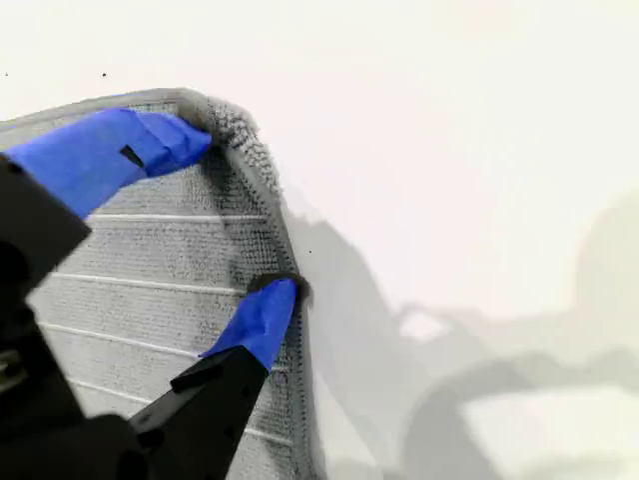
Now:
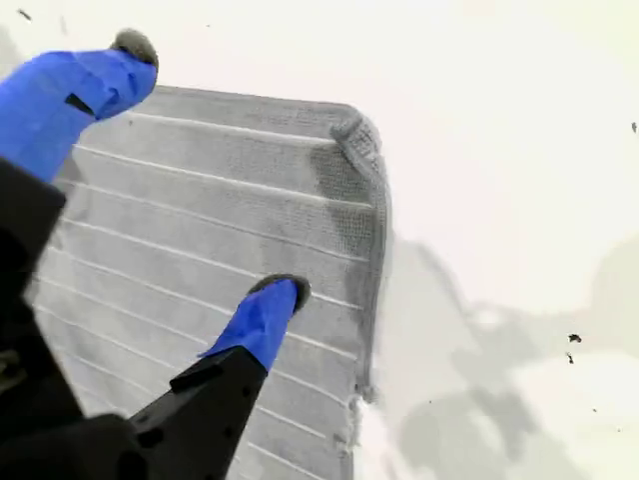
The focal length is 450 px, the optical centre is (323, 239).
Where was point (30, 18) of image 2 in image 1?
out of view
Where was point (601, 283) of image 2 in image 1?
out of view
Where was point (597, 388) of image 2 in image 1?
out of view
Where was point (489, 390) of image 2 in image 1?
out of view
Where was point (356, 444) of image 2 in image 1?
out of view
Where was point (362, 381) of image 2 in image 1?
out of view
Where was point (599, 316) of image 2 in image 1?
out of view
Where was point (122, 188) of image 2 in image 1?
hidden
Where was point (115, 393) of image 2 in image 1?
out of view
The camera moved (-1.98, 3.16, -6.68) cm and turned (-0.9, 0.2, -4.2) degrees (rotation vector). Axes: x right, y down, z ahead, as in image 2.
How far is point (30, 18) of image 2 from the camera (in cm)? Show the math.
In image 1: out of view, so can't triangulate
Depth ≈ 30.4 cm
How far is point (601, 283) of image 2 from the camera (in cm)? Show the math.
In image 1: out of view, so can't triangulate
Depth ≈ 17.0 cm
